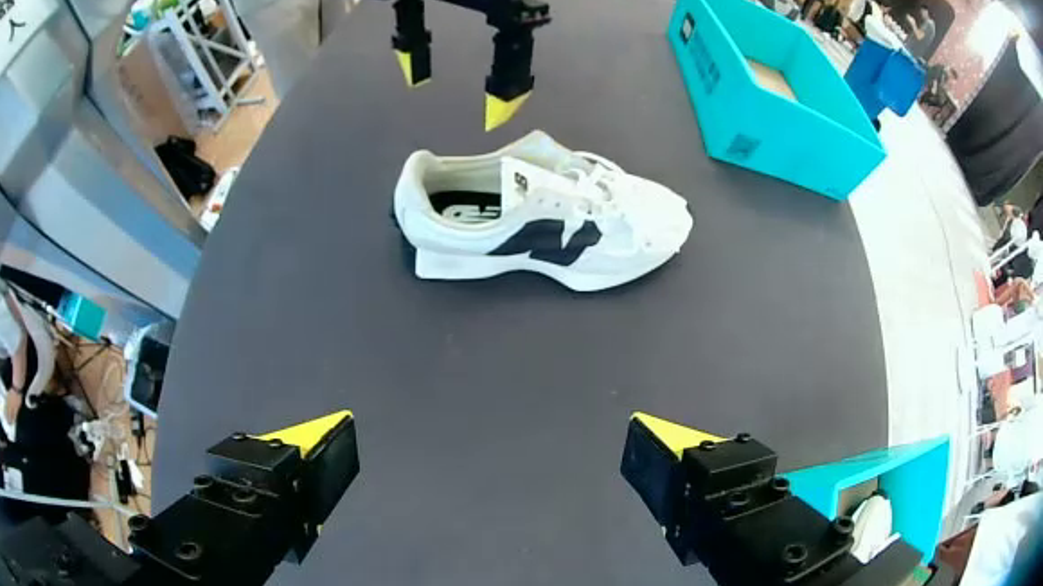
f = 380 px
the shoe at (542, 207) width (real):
125 mm
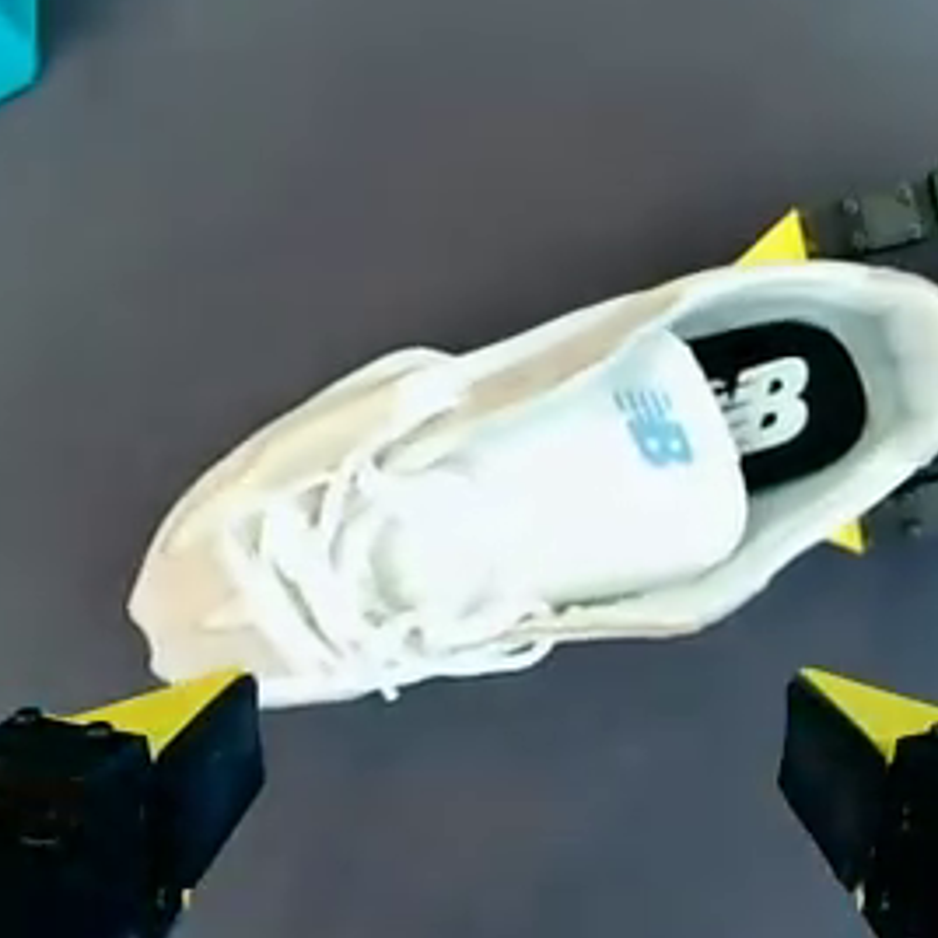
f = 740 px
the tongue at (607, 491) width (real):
55 mm
